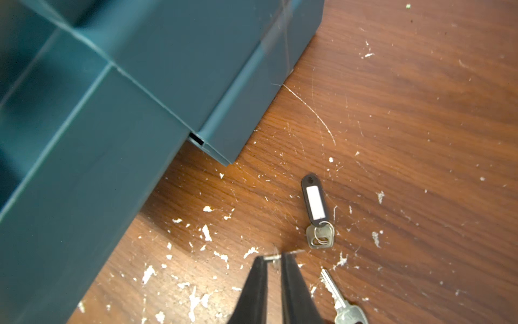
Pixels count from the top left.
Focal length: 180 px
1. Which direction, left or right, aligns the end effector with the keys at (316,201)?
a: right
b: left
a
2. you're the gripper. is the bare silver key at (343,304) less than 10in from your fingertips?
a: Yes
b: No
a
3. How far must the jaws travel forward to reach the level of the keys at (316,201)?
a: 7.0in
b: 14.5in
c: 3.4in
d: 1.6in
c
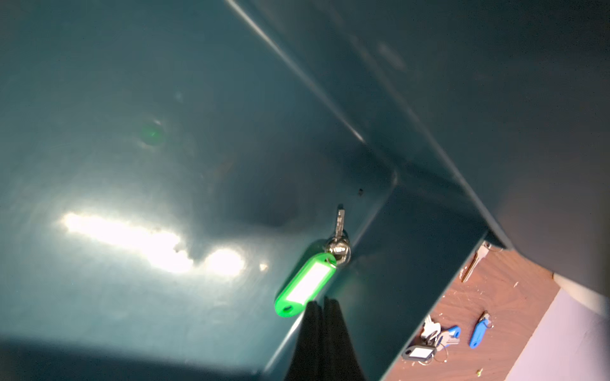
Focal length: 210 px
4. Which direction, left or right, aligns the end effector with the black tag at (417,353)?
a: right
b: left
a
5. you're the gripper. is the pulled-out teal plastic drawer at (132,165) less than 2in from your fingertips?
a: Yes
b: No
b
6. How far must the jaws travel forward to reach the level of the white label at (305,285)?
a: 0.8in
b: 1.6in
b
